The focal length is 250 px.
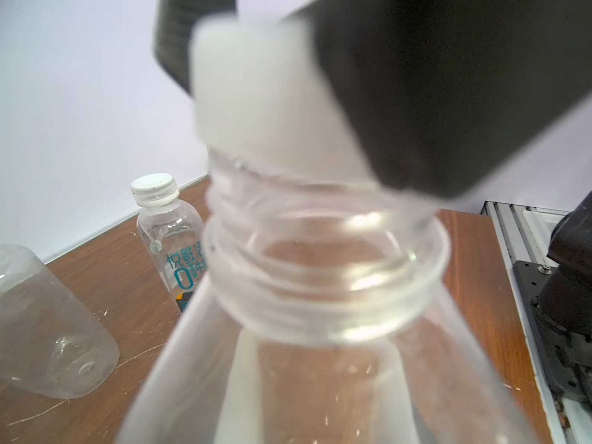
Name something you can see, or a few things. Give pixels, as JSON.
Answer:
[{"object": "wide-necked clear plastic bottle", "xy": [325, 276]}, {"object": "flat white round cap", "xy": [262, 88]}]

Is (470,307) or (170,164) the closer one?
(470,307)

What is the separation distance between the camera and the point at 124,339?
0.308m

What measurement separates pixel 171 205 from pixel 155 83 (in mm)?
423

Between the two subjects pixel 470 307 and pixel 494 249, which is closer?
pixel 470 307

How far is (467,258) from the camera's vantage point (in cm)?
37.7

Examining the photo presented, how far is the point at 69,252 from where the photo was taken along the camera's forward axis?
0.470 meters

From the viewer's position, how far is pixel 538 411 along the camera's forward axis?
203mm

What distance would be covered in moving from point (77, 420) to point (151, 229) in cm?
17.9

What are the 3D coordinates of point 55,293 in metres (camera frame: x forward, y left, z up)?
(0.237, 0.215, -0.061)

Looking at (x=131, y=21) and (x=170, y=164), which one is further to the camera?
(x=170, y=164)

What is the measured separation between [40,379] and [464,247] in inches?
21.85

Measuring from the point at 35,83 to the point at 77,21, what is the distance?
0.114 m

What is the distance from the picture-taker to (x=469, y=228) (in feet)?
1.448

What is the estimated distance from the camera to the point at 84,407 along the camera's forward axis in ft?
0.808

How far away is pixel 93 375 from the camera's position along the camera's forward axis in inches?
10.33

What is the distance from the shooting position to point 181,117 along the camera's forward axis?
62.8cm

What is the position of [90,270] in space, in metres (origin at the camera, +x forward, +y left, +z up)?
(0.421, 0.326, -0.074)
